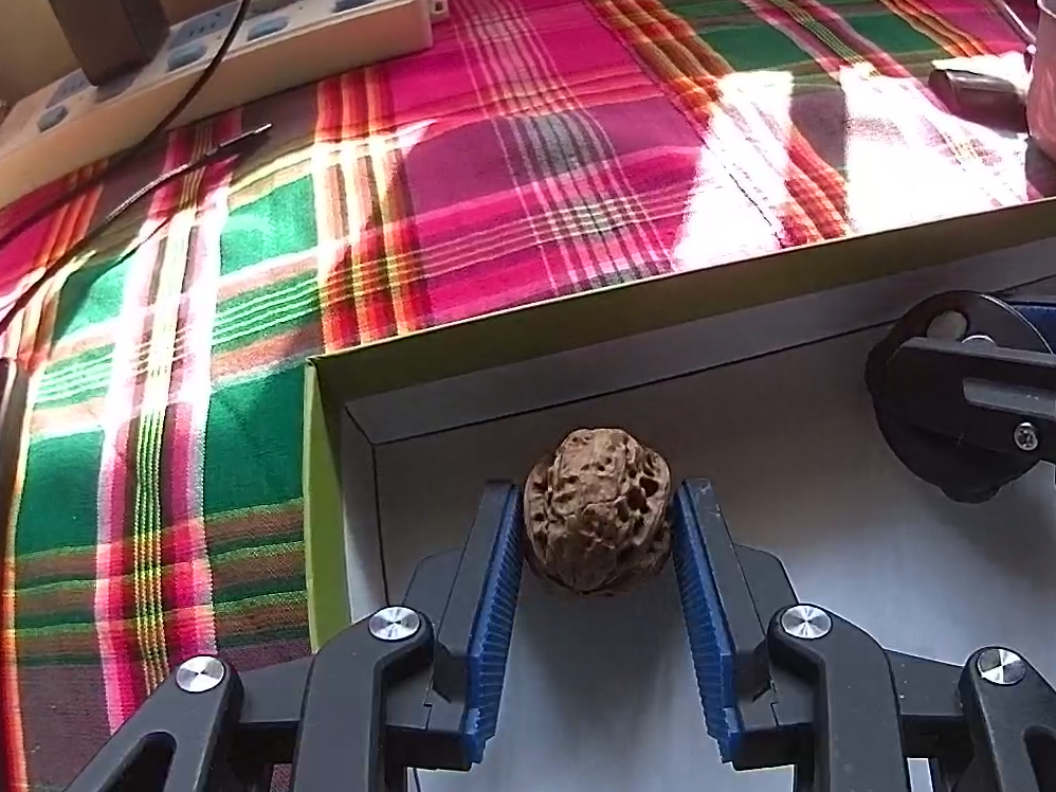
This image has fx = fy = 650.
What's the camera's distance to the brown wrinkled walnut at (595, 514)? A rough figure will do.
Somewhere near 10 cm.
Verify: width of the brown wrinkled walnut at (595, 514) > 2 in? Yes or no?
no
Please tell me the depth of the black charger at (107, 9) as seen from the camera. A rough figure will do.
Around 20 cm.
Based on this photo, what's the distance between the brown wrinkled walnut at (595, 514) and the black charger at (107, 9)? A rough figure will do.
It comes to 29 cm.
